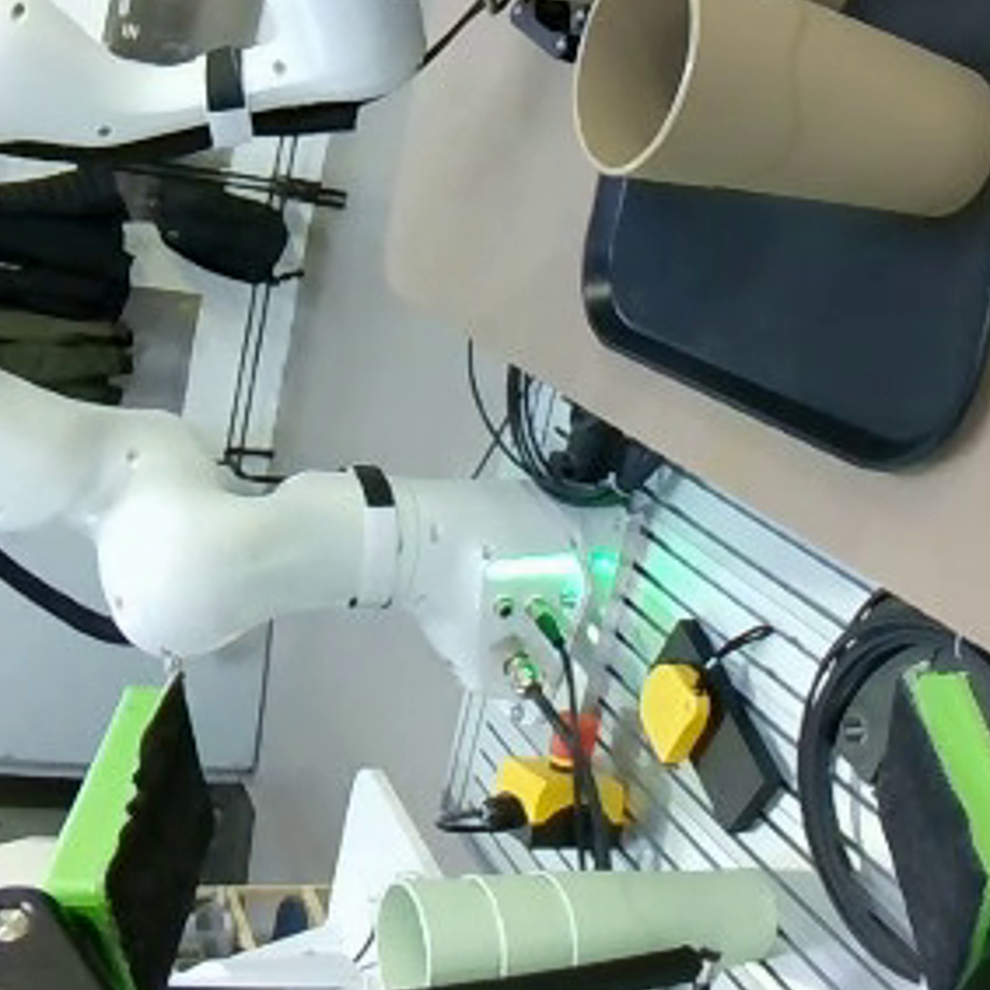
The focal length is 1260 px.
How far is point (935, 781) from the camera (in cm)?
11.5
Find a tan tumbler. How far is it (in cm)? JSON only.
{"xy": [718, 78], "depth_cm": 41.4}
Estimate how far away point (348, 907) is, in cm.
126.7
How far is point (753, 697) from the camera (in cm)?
82.6
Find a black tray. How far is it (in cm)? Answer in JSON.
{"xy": [841, 323], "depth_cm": 57.0}
